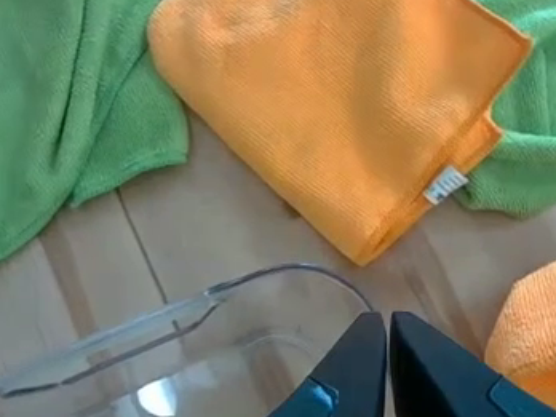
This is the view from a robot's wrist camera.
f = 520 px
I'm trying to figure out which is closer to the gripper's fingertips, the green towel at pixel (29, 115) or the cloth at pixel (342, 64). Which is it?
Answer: cloth
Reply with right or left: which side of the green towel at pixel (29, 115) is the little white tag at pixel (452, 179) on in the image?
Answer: right
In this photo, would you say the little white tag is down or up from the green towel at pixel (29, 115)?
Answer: down
